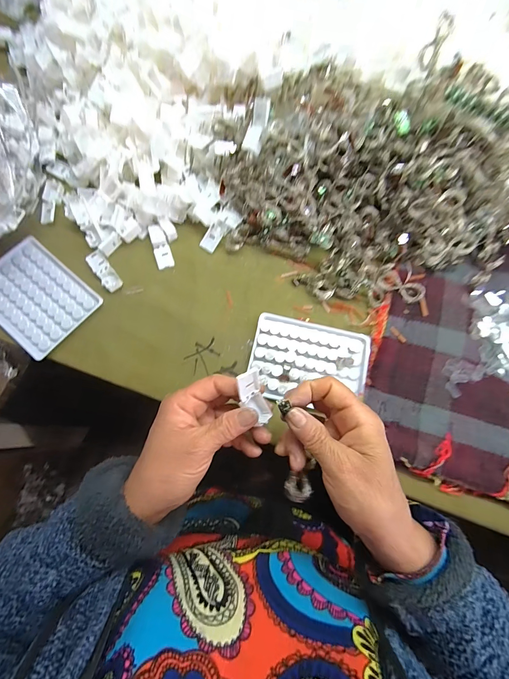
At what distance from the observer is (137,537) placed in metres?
0.23

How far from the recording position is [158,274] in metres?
0.38

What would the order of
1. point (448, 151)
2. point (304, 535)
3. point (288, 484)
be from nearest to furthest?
point (288, 484) < point (448, 151) < point (304, 535)

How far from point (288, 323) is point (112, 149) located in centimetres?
28.7

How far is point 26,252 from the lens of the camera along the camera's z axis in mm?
372

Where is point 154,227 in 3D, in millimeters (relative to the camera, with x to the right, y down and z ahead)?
(-122, -137, 383)

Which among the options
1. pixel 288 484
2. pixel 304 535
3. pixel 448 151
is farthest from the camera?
pixel 304 535

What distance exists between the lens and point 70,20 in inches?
14.24

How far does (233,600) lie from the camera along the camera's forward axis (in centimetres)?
23.8

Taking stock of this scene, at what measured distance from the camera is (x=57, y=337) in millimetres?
349

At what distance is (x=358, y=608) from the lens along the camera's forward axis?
0.24m

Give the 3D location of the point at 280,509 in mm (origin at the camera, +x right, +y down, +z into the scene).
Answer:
(33, 217, 398)

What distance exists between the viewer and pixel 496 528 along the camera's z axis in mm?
317

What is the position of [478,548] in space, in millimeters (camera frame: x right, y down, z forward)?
(705, 659, 987)

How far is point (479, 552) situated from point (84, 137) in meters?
1.42

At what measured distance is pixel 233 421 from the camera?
0.26 meters

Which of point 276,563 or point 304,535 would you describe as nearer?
point 276,563

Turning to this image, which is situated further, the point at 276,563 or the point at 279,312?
the point at 279,312

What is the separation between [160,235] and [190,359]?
15.8 centimetres

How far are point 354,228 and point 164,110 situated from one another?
24.9cm

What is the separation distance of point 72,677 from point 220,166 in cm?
44.5

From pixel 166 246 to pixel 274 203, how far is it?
0.14m

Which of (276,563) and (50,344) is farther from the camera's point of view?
(50,344)
